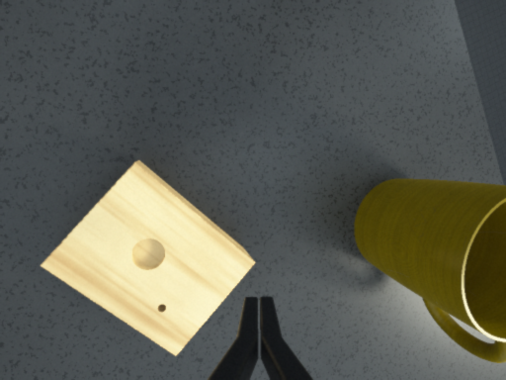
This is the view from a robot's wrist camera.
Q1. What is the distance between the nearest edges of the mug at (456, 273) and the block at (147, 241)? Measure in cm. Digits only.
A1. 7.7

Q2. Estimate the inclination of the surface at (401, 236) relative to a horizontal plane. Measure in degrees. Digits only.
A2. 88

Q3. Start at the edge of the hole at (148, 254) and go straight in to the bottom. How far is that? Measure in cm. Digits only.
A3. 0.5

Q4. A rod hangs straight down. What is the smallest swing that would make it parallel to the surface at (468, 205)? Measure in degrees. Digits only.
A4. 0

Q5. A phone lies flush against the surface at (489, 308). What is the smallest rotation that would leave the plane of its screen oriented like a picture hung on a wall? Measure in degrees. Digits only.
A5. 1

